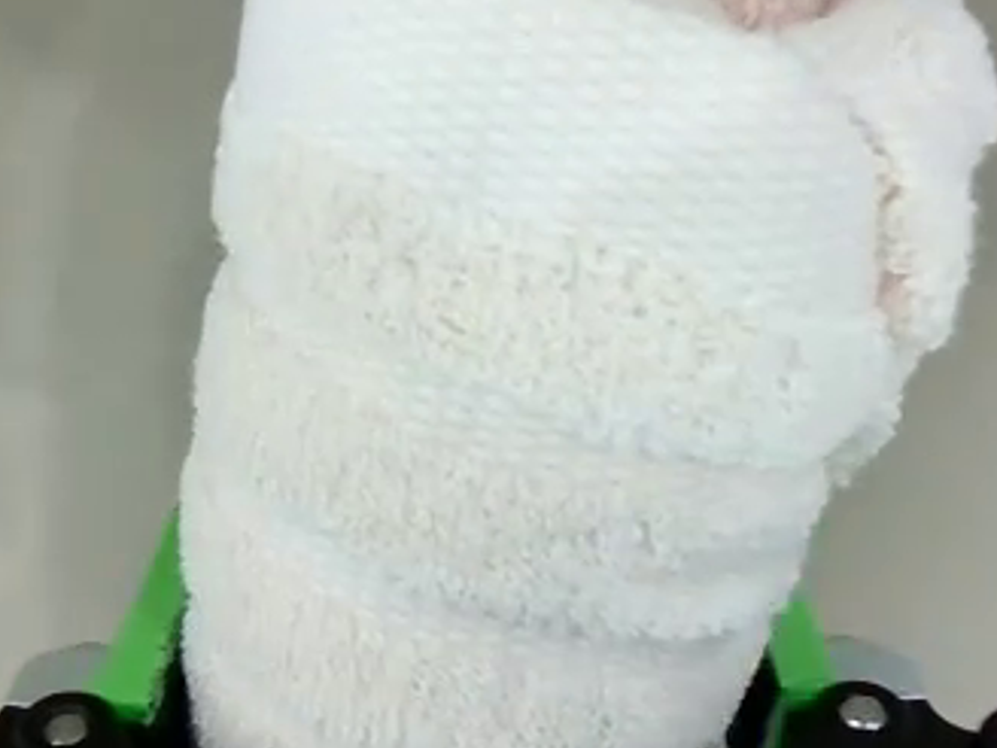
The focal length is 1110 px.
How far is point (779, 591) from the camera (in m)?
0.10
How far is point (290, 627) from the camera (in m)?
0.09
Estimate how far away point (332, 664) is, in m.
0.09
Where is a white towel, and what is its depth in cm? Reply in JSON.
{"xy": [615, 117], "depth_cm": 7.2}
